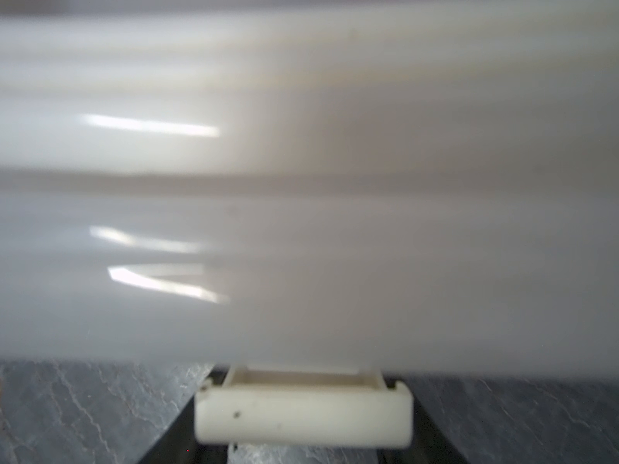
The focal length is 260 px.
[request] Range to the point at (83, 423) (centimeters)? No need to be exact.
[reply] 14 centimeters
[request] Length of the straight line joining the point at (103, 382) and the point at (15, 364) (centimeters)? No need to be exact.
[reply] 6 centimeters
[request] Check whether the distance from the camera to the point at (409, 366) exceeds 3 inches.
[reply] Yes
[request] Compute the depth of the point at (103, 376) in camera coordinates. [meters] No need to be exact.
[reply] 0.14 meters
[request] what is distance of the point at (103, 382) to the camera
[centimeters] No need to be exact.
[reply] 14 centimeters
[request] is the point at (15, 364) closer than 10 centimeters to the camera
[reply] No
